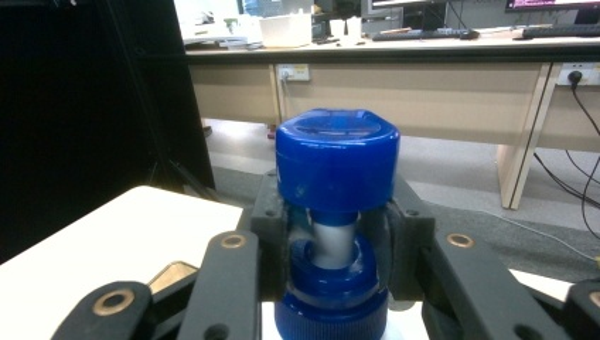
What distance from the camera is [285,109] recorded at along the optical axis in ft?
5.714

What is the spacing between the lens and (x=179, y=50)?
4.072ft

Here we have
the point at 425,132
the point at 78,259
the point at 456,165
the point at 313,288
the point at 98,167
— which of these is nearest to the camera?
the point at 313,288

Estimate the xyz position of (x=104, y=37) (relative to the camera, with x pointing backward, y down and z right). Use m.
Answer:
(-1.256, -0.544, -0.805)

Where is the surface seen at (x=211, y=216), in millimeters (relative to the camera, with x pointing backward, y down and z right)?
(-530, 79, -152)

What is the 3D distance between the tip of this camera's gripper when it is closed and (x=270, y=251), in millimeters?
40

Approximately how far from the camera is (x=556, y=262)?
3.863ft

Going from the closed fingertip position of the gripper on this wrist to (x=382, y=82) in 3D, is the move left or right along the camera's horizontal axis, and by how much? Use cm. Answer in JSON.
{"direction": "right", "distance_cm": 38.0}

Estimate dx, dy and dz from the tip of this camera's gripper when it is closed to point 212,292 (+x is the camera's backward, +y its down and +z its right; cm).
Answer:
(5.6, 1.6, -2.5)

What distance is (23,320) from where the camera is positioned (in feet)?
1.217

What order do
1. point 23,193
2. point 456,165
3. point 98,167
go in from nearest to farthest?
point 23,193 < point 98,167 < point 456,165

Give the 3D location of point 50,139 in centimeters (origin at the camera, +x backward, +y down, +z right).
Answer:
(-116.0, -11.5, -94.8)

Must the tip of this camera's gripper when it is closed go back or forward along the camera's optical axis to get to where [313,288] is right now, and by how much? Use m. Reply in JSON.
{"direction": "back", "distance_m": 0.027}

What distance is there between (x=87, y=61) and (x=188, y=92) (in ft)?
1.310

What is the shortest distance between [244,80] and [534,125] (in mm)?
1417

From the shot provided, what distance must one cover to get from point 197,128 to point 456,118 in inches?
46.05

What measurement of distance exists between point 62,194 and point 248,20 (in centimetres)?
131.2

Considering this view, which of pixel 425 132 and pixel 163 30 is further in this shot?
pixel 425 132

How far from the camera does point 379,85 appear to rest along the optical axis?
1.451 metres

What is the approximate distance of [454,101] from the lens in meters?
1.345

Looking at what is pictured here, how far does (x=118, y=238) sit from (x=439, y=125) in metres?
1.360

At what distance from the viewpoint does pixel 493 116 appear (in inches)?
51.56

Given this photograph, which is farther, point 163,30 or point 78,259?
point 163,30

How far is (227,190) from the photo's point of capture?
1.860m

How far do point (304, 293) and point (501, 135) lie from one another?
1.535 meters

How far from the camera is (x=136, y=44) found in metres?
1.286
